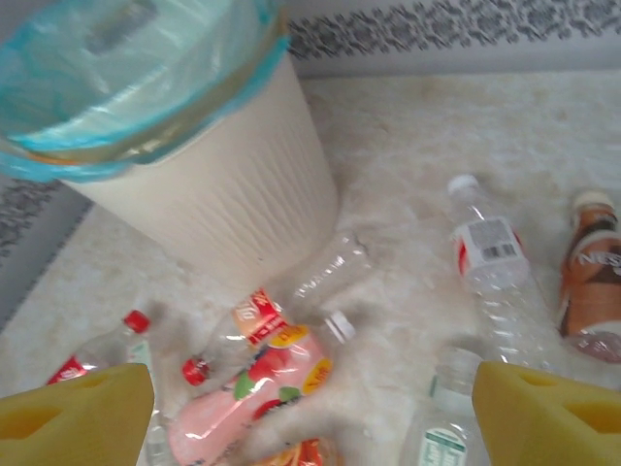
Report the green-labelled bottle located at 441,417's offset above or below the gripper's aim line in the gripper frame. (Unit: m)
Answer:
down 0.193
My fingers vs the brown bottle located at 592,282: how far apart, left to right, in m?
Answer:
right 0.231
Which way to the green-labelled bottle located at 441,417 from the tool tip, left or right?
Answer:
right
gripper pushed 0.1 m where it points... still short of the brown bottle located at 592,282? (Y/N)
Answer:
Y.
